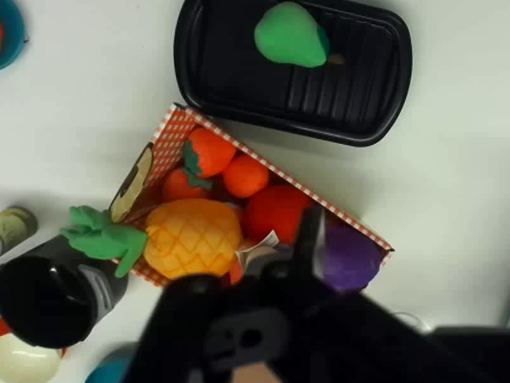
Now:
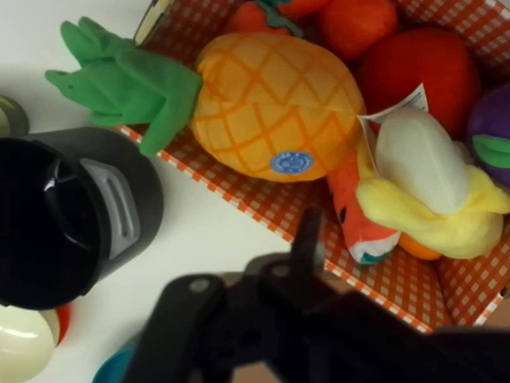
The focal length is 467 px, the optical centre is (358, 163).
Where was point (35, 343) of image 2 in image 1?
[47, 360]
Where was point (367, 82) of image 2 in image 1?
[247, 220]
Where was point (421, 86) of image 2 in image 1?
[272, 231]
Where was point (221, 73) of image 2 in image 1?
[158, 237]
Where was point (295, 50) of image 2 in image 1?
[199, 218]
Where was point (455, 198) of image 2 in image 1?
hidden
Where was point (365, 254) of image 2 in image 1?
hidden
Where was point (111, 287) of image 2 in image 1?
hidden
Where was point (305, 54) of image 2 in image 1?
[205, 220]
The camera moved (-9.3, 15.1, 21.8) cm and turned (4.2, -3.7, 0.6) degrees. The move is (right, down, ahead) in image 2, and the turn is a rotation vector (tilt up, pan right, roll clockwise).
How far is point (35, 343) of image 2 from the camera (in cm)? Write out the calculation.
Same point in image 1: (47, 360)
Lens distortion: small
Without the rotation = (47, 360) rotated by (-4.2, 3.7, -0.6) degrees = (81, 396)
Shift in y = 396 - 343 = 53 px
Pixels from centre = 396 - 163 = 233 px
Depth = (focal length * move down - pixels from centre * move ahead) / shift = (467 * 15.1 - 233 * 21.8) / 53 = (7051.7 - 5079.4) / 53 = 1972.3 / 53 = 37.2 cm
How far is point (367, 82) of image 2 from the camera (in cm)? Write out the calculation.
Same point in image 1: (247, 220)
Lens distortion: small
Without the rotation = (247, 220) rotated by (-4.2, 3.7, -0.6) degrees = (278, 255)
Shift in y = 255 - 82 = 173 px
Pixels from centre = 255 - 163 = 92 px
Depth = (focal length * move down - pixels from centre * move ahead) / shift = (467 * 15.1 - 92 * 21.8) / 173 = (7051.7 - 2005.6) / 173 = 5046.1 / 173 = 29.2 cm
